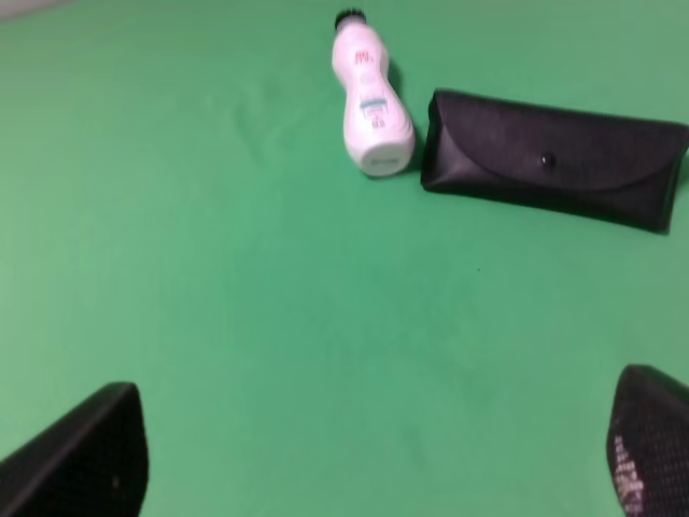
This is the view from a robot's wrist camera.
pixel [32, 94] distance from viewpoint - 0.517 meters
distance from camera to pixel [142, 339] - 0.425 meters
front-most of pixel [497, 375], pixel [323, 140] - pixel [497, 375]
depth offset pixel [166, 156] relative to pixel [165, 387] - 0.074 meters
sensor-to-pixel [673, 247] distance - 0.435 meters
